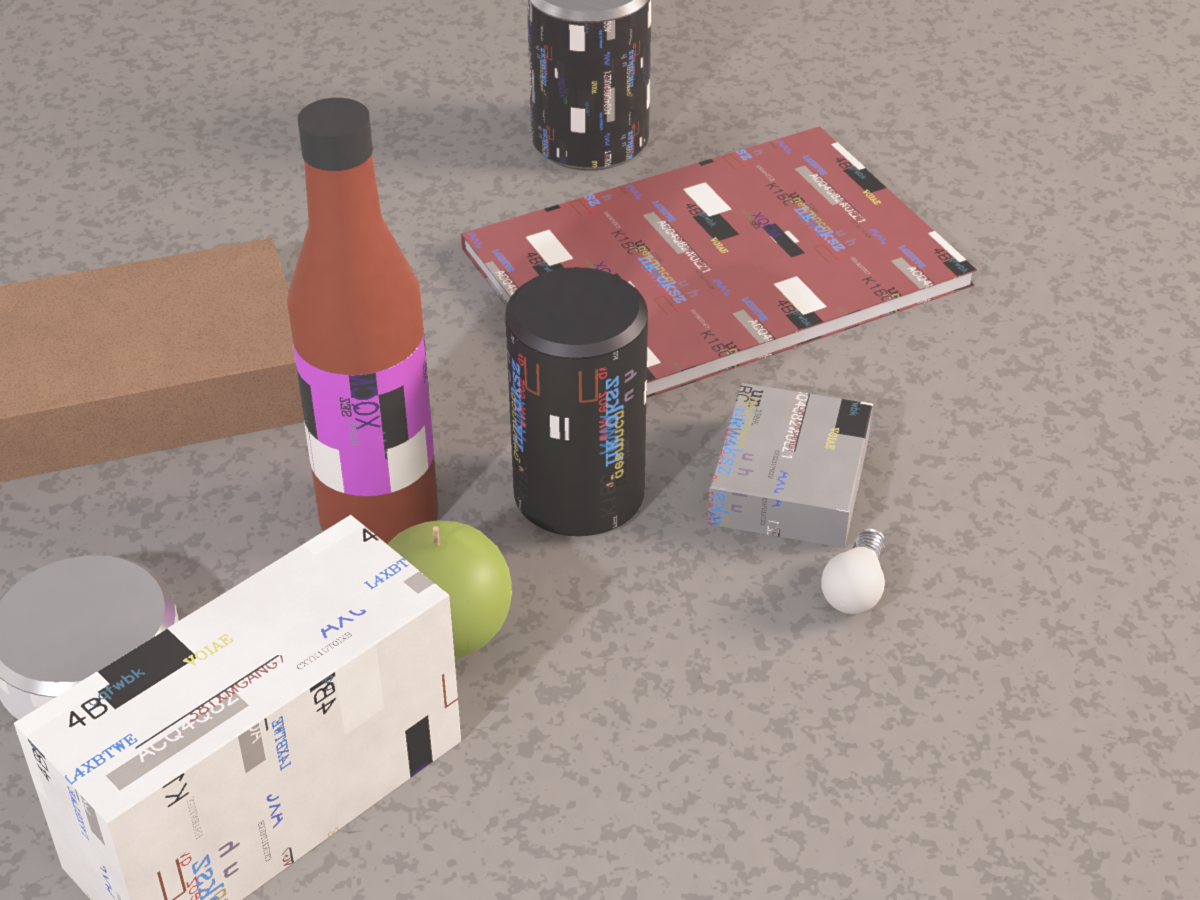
Q1. is the camera less than 2000 millimeters away from the spot at 785,488
Format: JSON
A1. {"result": true}

Q2. is the camera less than 600 millimeters away from the can seen at 577,399
Format: JSON
A2. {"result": false}

Q3. is the camera less than 1400 millimeters away from the box seen at 249,725
Format: JSON
A3. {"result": true}

Q4. is the camera less than 2000 millimeters away from the bulb seen at 856,575
Format: JSON
A4. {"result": true}

Q5. is the camera less than 2200 millimeters away from the spot at 0,117
Format: JSON
A5. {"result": true}

